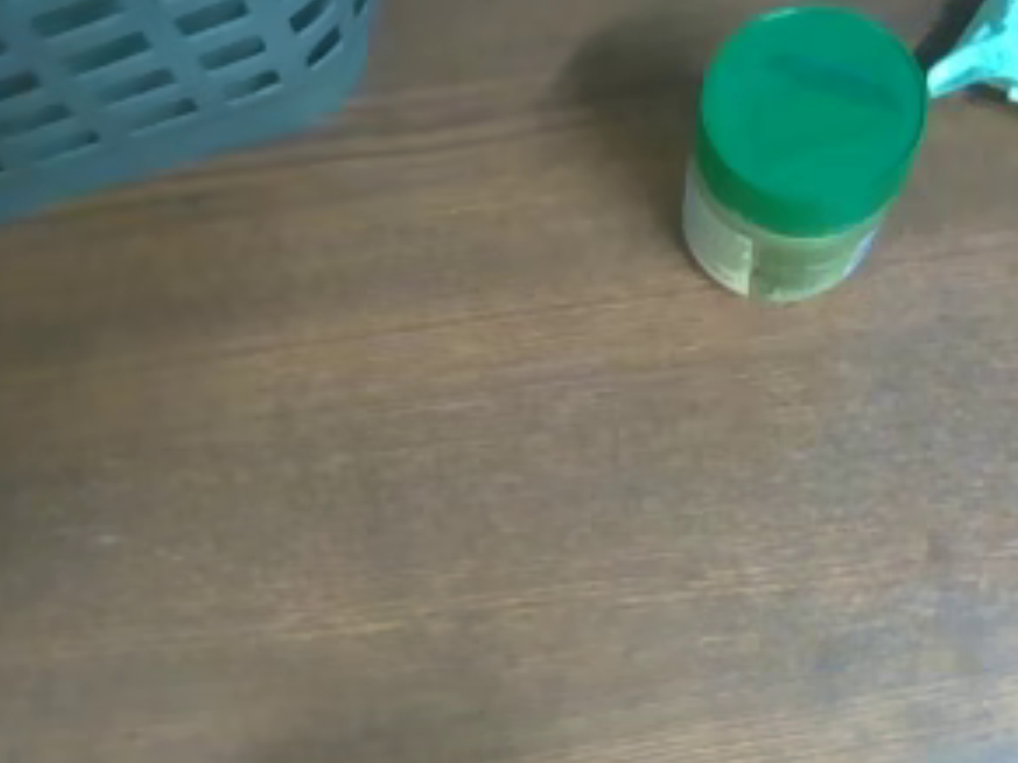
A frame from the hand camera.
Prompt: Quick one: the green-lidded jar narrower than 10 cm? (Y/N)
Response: Y

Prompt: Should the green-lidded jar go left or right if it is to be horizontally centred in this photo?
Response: left

